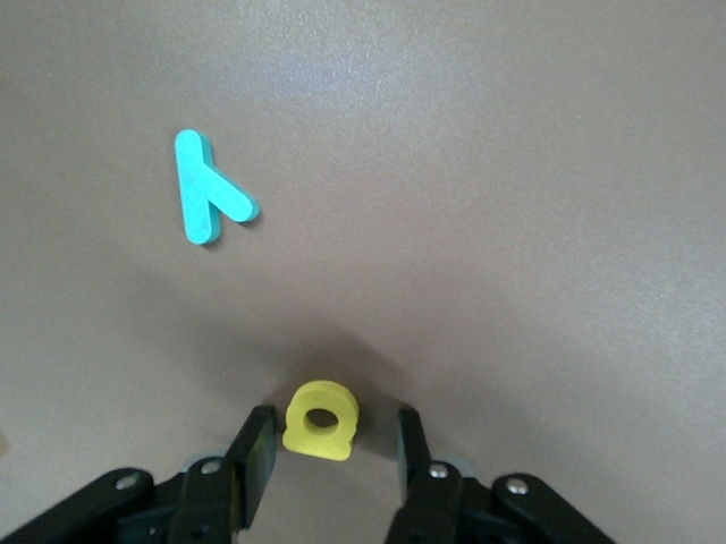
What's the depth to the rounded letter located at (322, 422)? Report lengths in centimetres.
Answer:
roughly 15.5 centimetres
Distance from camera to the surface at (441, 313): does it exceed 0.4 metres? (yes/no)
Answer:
no
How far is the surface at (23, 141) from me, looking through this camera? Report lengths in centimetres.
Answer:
roughly 14.4 centimetres
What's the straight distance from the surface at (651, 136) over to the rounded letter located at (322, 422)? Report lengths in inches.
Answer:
roughly 5.7 inches
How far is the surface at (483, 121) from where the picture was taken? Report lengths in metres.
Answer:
roughly 0.139 metres
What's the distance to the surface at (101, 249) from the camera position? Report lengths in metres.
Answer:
roughly 0.149 metres
